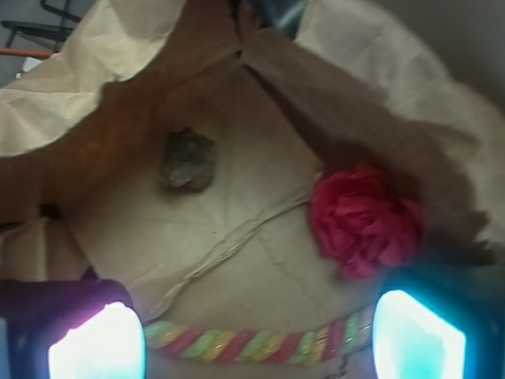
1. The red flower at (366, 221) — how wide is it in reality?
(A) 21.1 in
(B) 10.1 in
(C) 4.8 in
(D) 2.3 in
(D)
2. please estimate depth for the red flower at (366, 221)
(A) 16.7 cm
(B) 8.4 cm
(A)
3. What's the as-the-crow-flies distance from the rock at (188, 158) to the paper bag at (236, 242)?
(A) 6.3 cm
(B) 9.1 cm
(A)
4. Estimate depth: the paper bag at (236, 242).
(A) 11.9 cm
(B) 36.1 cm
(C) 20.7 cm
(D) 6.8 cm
(C)
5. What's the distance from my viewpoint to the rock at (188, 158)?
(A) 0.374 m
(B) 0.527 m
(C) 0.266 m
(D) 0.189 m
(D)
